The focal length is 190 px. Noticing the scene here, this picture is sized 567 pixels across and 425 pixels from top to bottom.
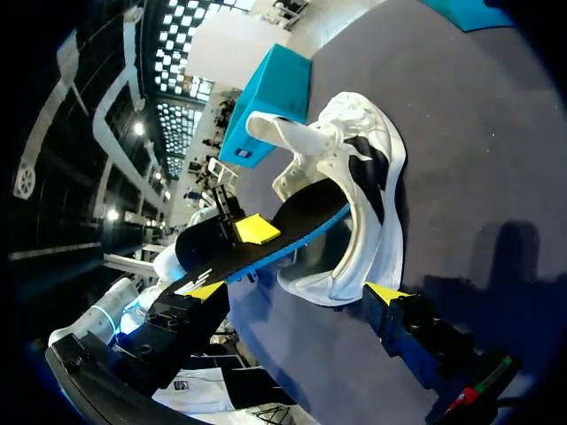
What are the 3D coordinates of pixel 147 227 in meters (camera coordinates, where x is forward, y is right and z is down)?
(4.996, -5.193, 0.336)

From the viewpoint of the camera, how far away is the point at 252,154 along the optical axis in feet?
1.928

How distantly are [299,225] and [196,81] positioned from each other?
707.6 centimetres

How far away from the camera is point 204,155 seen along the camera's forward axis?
570.5 cm

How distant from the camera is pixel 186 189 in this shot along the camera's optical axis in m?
5.603

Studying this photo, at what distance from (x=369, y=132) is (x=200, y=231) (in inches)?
9.33

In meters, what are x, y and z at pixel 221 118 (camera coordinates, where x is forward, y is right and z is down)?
(5.621, -2.655, -3.559)

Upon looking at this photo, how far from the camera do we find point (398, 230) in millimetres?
177

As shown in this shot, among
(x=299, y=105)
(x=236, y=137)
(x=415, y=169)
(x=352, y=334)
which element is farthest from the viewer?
(x=236, y=137)

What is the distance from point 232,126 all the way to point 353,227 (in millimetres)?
722

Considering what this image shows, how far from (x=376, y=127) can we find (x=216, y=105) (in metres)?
7.165

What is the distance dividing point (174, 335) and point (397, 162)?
0.783ft

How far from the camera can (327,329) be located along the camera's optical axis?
0.804 feet

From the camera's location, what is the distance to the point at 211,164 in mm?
4146

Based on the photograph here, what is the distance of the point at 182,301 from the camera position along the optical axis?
70mm

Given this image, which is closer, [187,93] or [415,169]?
[415,169]

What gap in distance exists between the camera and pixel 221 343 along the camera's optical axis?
112.19 inches

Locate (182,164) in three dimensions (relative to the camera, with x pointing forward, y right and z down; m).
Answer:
(5.644, -4.082, -1.923)

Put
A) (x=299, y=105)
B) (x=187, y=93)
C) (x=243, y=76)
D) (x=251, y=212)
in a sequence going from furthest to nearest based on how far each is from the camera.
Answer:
(x=187, y=93) → (x=243, y=76) → (x=251, y=212) → (x=299, y=105)

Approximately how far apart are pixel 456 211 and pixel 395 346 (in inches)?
5.79

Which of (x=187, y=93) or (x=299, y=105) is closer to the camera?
(x=299, y=105)

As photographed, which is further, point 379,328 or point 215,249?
point 215,249

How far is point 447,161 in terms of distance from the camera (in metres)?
0.142
